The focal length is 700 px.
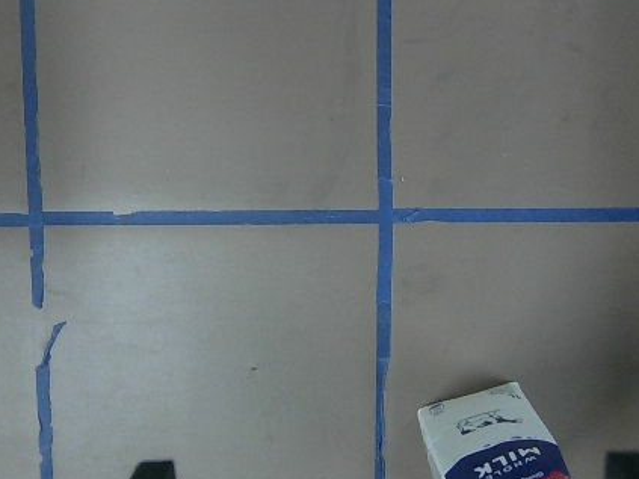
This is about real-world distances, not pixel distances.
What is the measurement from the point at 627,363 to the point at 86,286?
38.8 cm

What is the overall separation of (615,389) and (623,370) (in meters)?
0.014

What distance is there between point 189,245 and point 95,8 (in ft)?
0.566

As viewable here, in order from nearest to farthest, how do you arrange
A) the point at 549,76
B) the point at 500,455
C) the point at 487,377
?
1. the point at 500,455
2. the point at 549,76
3. the point at 487,377

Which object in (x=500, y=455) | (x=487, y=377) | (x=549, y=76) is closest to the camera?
(x=500, y=455)

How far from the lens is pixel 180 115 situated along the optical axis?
1.581ft

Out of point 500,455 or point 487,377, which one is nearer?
point 500,455

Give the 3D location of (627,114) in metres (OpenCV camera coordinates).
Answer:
(0.211, -0.086, 0.475)

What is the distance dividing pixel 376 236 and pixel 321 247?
4.0 centimetres

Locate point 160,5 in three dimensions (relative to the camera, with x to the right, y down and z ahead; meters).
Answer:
(-0.107, -0.158, 0.472)

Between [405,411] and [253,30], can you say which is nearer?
[253,30]

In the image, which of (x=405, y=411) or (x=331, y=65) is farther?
(x=405, y=411)

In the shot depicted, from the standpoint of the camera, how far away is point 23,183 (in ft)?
1.612

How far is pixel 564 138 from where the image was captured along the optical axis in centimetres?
47.8

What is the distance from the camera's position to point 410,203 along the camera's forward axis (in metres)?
0.487

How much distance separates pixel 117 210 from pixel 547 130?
0.994ft

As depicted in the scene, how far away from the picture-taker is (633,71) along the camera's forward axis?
470 millimetres

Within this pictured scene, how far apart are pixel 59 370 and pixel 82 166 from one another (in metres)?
0.147

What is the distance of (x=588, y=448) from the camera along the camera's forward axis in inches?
20.05

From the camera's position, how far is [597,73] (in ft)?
1.546

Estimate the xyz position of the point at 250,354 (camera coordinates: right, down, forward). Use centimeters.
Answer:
(-4.9, 8.2, 50.5)

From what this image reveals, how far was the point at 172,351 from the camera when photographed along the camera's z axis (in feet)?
1.661

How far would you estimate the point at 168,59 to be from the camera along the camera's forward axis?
47.7 centimetres
